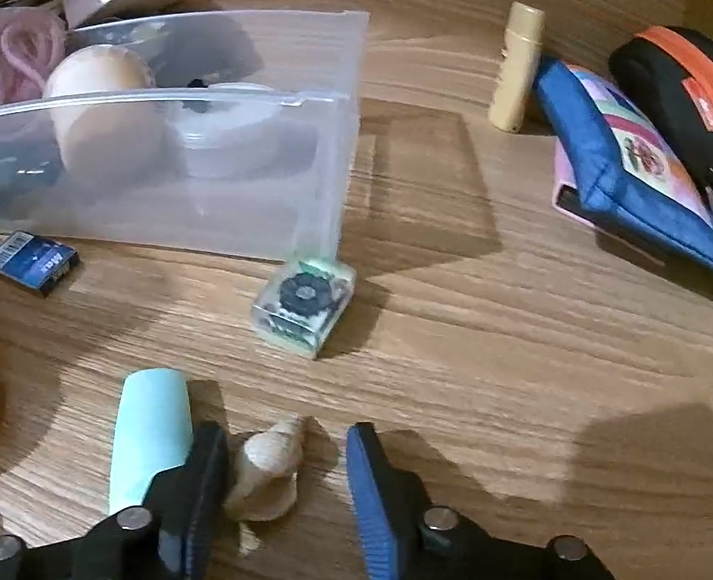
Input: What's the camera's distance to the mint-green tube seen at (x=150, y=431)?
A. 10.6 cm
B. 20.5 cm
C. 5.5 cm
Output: A.
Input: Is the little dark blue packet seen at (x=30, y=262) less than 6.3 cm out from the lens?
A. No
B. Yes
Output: A.
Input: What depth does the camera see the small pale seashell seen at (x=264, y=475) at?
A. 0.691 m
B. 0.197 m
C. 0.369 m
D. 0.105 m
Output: D.
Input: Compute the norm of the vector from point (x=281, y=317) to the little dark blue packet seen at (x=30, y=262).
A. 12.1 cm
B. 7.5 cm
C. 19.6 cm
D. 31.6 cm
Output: A.
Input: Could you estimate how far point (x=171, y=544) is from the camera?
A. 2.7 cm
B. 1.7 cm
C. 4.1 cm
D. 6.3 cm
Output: D.
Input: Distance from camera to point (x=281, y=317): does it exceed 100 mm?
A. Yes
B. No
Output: A.
